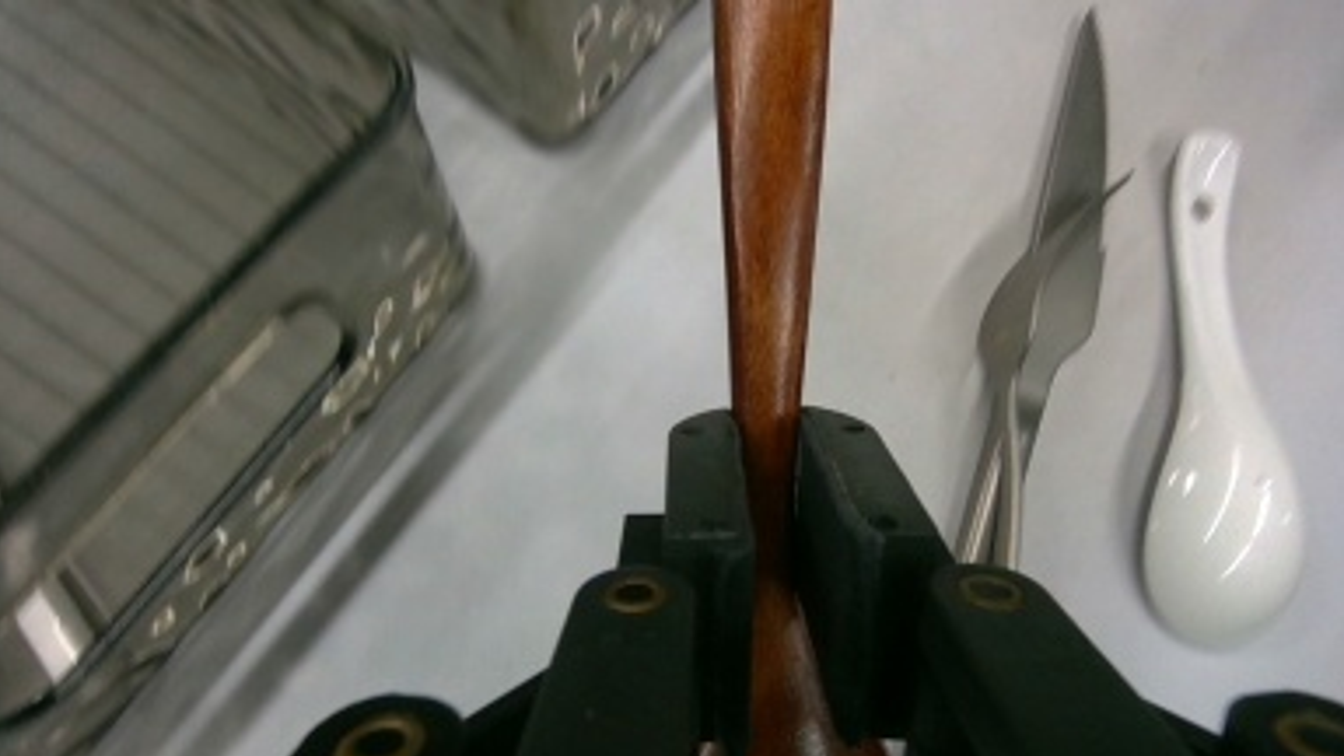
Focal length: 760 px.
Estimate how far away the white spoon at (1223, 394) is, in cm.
20.4
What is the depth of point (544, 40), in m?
0.148
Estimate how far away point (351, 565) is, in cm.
16.9
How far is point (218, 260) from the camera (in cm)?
17.6
